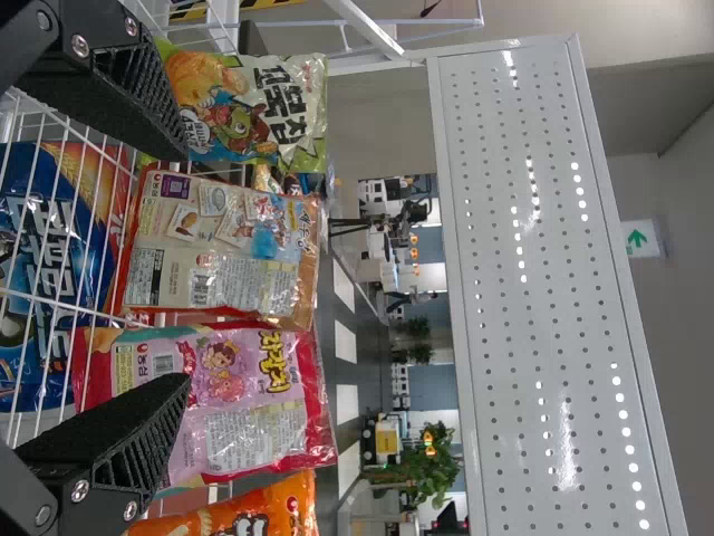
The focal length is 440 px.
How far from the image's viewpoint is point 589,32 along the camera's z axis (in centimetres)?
182.2

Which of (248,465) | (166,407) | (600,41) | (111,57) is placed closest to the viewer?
(111,57)

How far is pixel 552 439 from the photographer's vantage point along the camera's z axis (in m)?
0.427

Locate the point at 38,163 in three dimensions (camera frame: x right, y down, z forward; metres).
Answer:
(-0.315, -0.099, 0.423)

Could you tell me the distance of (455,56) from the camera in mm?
563

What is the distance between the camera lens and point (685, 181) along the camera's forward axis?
221.0cm

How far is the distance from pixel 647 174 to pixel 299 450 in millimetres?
2653

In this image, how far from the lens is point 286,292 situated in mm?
469

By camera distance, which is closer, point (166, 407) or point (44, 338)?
point (166, 407)

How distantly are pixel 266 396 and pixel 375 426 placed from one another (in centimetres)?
720.5

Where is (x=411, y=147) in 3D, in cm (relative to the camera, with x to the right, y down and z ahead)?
(26.7, -64.1, 239.6)

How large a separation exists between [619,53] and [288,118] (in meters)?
1.824

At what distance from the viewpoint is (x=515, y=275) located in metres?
0.479

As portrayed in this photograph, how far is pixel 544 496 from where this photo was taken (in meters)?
0.414

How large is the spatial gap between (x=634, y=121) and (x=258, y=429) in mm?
2385

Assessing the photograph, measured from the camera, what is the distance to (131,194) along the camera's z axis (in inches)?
19.33

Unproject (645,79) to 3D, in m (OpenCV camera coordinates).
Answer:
(1.210, -0.794, 1.859)

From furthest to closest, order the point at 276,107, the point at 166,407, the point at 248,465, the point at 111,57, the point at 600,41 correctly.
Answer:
1. the point at 600,41
2. the point at 276,107
3. the point at 248,465
4. the point at 166,407
5. the point at 111,57

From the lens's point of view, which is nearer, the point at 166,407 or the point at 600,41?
the point at 166,407

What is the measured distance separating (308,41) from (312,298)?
1.779 metres

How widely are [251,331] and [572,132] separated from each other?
1.422ft

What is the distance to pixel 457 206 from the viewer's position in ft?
1.668
